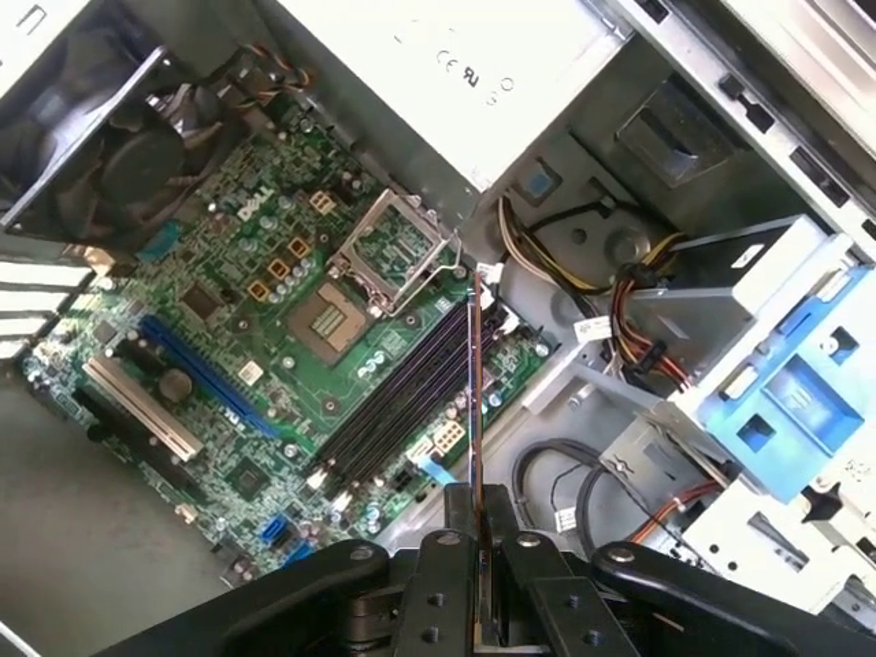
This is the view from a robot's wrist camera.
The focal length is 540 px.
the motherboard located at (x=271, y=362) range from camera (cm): 34
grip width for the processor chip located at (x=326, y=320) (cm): 4
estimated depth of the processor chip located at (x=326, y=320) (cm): 34
